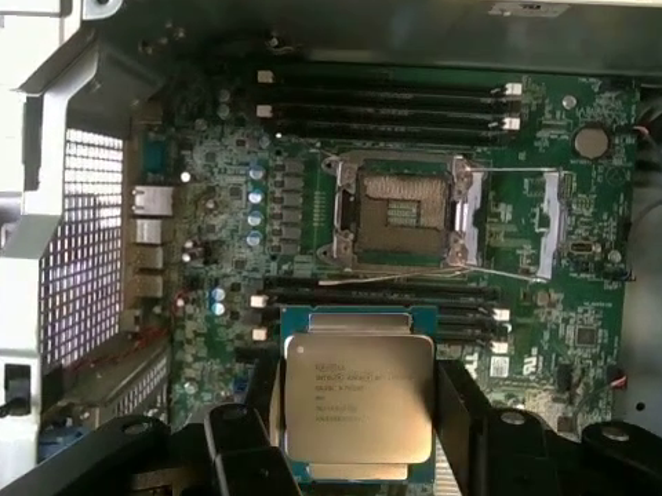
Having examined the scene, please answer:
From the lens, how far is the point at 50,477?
82mm

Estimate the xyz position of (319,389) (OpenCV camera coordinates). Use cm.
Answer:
(-0.3, 3.5, 13.8)

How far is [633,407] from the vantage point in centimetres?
36.8

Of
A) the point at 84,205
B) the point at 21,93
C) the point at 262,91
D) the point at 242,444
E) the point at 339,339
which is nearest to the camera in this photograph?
the point at 242,444

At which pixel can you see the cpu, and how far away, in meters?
(359, 398), 0.138 meters

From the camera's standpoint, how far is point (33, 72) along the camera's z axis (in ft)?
0.627

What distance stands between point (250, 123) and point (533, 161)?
0.588 ft

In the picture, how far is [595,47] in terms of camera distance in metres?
0.278

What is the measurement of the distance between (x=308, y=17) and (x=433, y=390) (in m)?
0.194

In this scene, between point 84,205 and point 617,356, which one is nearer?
point 84,205

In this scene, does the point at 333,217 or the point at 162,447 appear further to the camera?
the point at 333,217

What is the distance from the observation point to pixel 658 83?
0.338 m

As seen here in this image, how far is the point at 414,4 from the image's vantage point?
23.1cm

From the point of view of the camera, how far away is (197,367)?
35.6 cm

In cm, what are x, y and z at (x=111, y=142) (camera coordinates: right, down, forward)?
(-11.8, -5.7, 28.4)

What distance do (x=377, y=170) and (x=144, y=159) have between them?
14.5cm

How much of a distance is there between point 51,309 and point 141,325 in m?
0.127

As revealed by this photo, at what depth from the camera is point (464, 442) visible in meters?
0.114
